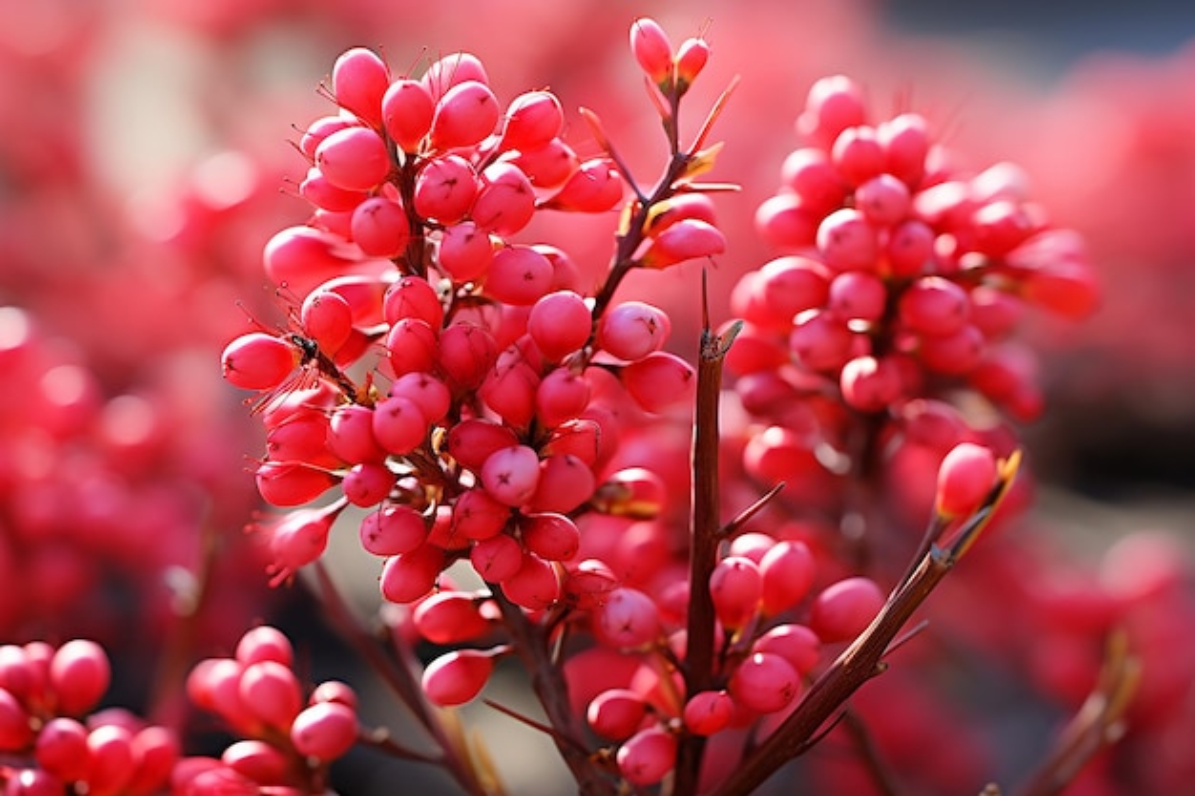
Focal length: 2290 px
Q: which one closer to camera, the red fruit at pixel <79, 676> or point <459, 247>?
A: Point <459, 247>
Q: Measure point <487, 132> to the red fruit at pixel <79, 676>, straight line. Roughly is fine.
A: About 8 cm
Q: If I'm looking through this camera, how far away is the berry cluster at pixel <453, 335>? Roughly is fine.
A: About 24 cm
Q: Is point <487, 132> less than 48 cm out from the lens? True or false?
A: True
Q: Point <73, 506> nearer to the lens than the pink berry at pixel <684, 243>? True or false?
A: False
